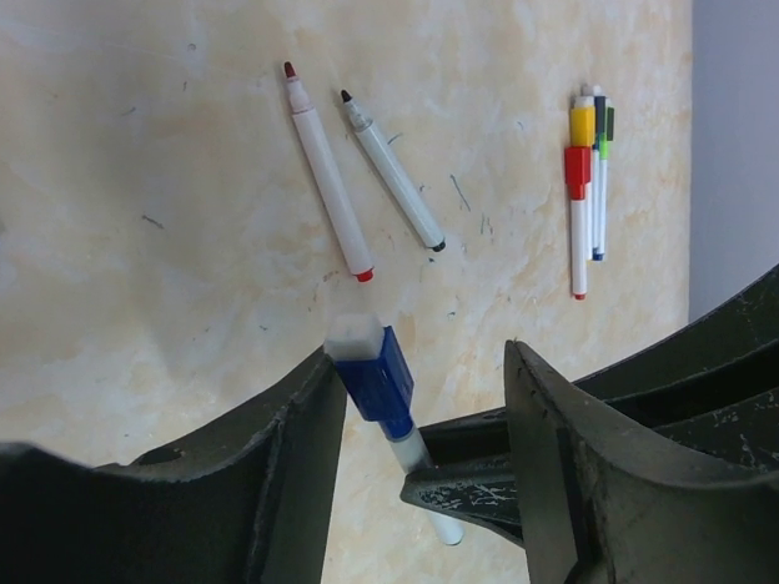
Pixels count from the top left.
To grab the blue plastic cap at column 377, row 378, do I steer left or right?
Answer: Left.
